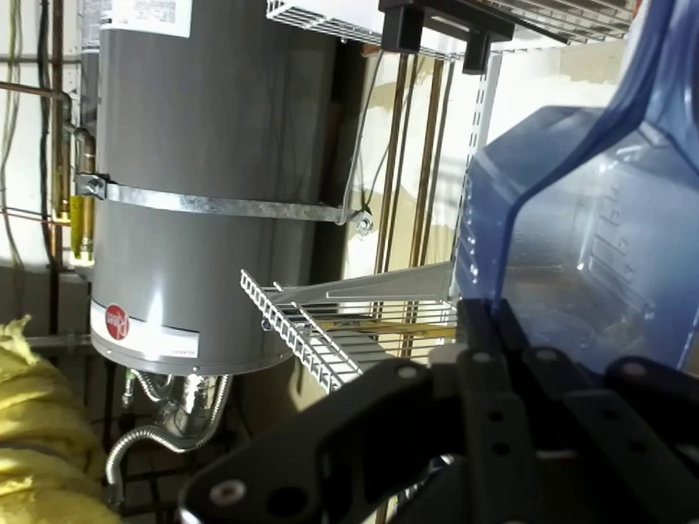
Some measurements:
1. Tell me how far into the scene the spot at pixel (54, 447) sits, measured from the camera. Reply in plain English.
The spot at pixel (54, 447) lies at roughly 1344 millimeters from the camera.
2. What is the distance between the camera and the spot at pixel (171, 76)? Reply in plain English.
The spot at pixel (171, 76) sits 1016 millimeters from the camera.
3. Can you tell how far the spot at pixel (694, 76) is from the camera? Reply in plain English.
The spot at pixel (694, 76) appears at a camera distance of 133 millimeters.
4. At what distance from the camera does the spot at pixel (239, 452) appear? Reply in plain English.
Along the camera's viewing axis, the spot at pixel (239, 452) is 96 millimeters out.
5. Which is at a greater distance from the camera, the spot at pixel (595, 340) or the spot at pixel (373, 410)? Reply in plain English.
Between the spot at pixel (595, 340) and the spot at pixel (373, 410), the object deeper in the scene is the spot at pixel (595, 340).
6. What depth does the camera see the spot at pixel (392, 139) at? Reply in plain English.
The z-distance from the camera to the spot at pixel (392, 139) is 1052 millimeters.
